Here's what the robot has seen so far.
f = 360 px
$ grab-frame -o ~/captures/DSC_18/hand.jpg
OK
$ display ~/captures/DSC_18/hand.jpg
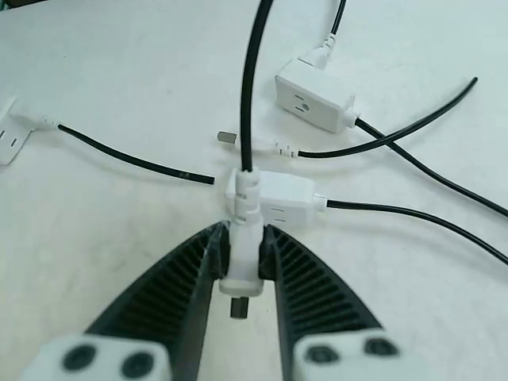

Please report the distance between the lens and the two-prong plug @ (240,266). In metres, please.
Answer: 0.134 m
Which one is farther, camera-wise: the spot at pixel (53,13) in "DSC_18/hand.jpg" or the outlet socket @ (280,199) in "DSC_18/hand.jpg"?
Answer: The spot at pixel (53,13) in "DSC_18/hand.jpg"
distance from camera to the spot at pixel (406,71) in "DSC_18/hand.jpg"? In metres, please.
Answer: 0.237 m
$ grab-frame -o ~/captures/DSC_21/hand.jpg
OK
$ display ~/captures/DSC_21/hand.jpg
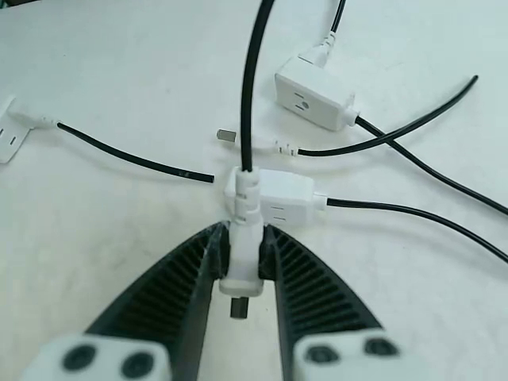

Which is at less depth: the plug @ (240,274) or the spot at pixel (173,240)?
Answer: The plug @ (240,274)
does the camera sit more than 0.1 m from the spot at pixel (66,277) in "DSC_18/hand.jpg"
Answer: Yes
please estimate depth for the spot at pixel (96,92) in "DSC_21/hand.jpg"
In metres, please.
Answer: 0.283 m
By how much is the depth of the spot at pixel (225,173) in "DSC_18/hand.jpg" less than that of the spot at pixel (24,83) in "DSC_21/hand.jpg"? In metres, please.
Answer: 0.069 m
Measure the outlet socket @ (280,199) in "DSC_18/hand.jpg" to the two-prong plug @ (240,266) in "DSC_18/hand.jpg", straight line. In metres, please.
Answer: 0.065 m
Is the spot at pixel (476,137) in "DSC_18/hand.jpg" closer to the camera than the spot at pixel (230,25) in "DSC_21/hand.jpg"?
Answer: Yes
